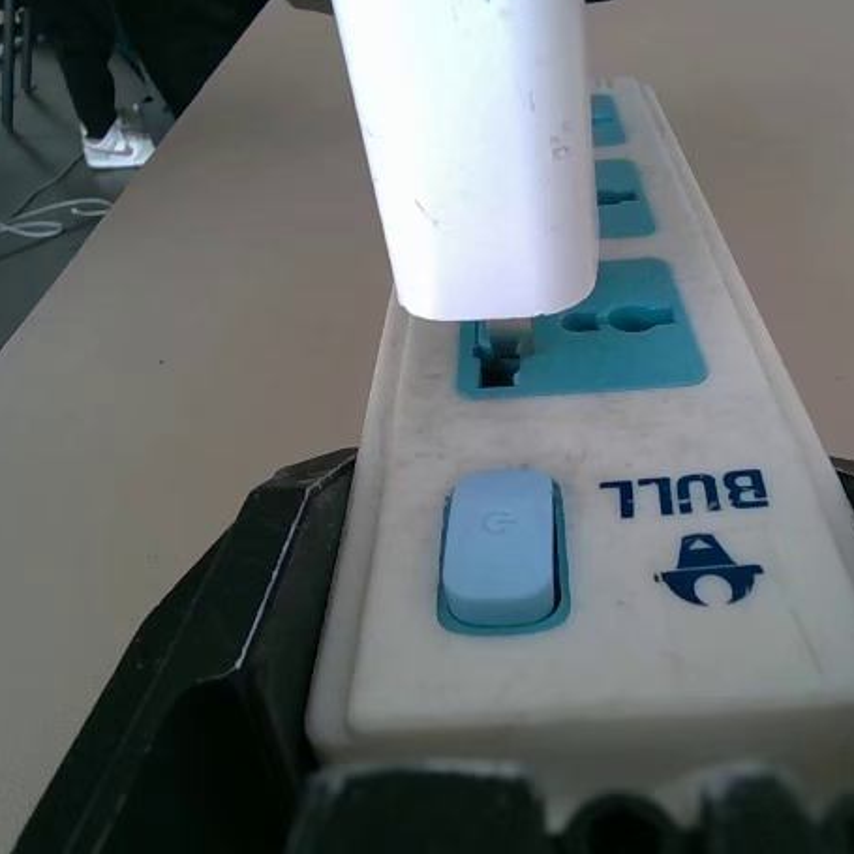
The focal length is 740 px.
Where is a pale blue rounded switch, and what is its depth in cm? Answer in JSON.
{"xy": [500, 543], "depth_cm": 7.2}
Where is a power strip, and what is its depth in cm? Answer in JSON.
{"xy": [732, 627], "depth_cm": 6.7}
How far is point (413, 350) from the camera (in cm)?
10.2
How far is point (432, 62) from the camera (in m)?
0.07
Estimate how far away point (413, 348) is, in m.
0.10
